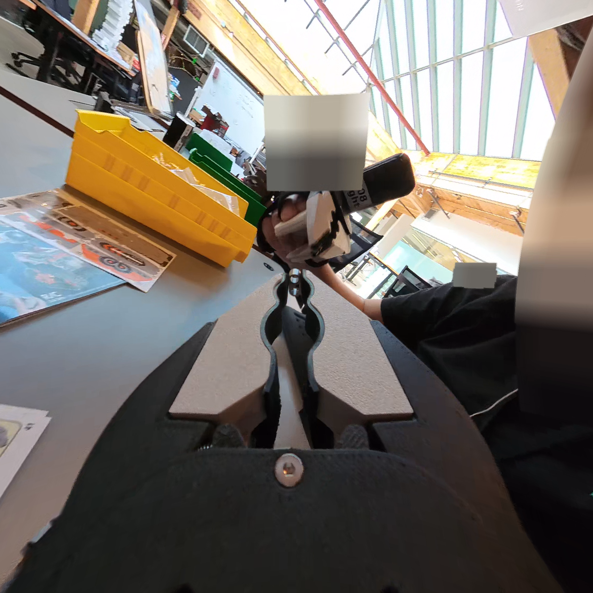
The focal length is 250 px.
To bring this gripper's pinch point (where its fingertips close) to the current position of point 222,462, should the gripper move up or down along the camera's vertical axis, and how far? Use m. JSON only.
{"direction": "down", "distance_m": 0.049}

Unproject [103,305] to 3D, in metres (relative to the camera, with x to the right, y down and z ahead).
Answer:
(-0.189, 0.009, 0.243)

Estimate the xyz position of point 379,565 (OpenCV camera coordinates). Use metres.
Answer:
(0.013, 0.042, 0.039)

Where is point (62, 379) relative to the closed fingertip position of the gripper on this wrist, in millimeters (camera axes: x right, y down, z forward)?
(-162, 72, 20)

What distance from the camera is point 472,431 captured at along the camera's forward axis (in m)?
0.06

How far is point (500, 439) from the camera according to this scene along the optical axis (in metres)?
0.27

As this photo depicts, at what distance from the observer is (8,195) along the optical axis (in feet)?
0.90

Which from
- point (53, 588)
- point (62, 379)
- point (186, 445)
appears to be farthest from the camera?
point (62, 379)

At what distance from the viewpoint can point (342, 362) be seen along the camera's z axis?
0.257 feet

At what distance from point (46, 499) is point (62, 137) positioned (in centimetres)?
63.0

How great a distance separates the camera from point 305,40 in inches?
189.99

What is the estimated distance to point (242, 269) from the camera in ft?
1.80

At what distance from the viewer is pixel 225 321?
96mm

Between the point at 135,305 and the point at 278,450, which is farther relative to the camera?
the point at 135,305

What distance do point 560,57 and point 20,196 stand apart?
340.7cm

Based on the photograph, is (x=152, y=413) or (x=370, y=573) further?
(x=152, y=413)

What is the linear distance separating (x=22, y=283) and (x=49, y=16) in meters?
4.68

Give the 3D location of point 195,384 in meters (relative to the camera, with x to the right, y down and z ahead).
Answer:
(-0.029, 0.025, 0.072)

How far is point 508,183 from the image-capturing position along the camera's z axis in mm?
4324

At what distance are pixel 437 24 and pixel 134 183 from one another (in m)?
7.02

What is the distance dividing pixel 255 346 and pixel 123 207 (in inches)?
17.17

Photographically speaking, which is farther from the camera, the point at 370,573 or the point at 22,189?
the point at 22,189

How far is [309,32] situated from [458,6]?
8.286 ft

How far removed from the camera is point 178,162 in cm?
53.1

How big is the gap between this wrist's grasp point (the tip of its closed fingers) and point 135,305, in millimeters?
210

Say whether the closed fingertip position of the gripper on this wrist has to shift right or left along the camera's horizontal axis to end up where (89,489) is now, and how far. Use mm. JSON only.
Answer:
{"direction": "left", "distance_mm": 42}

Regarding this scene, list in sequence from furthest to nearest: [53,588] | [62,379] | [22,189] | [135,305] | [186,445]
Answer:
[22,189], [135,305], [62,379], [186,445], [53,588]
